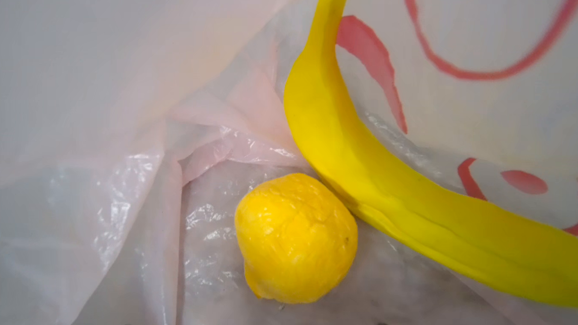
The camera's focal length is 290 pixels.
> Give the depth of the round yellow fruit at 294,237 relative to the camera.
11.2 centimetres
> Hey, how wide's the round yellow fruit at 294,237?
4.9 centimetres
